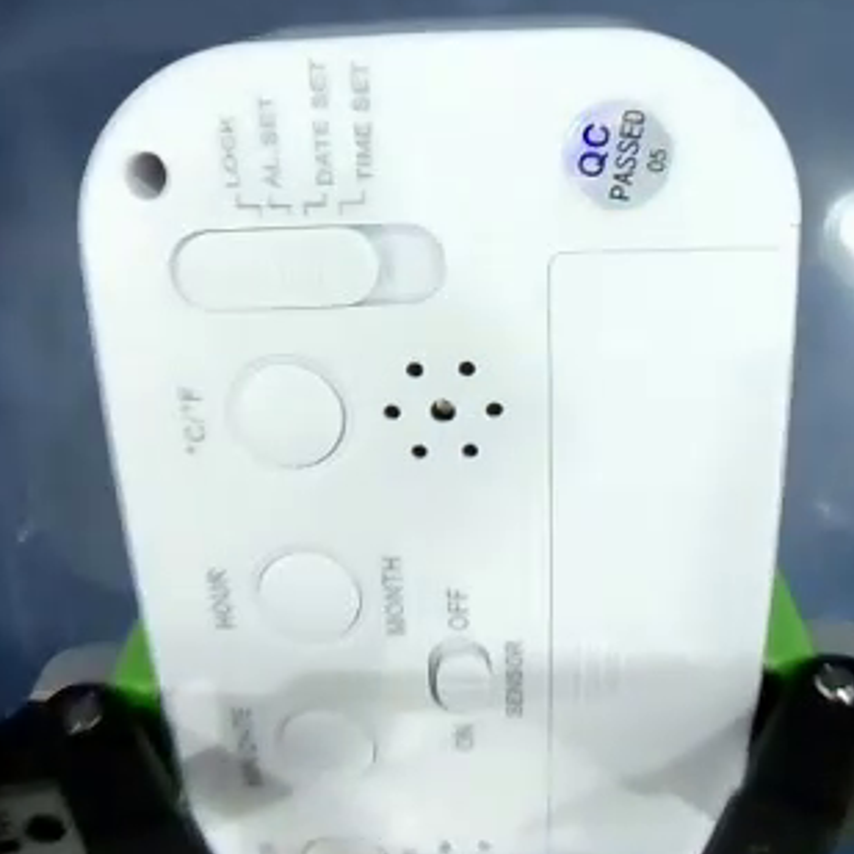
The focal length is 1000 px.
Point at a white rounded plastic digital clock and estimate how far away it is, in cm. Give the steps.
Position in the image: (443, 294)
Edges: (117, 479), (782, 456)
Size in pixels = √((782 − 117)² + (479 − 456)²) = 665 px
Real size ≈ 6.8 cm
Distance = focal length × real size ÷ size in pixels = 1000 × 6.8 ÷ 665 = 10.2 cm
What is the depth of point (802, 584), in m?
0.216
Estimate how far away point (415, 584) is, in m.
0.099
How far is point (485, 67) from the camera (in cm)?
8.9
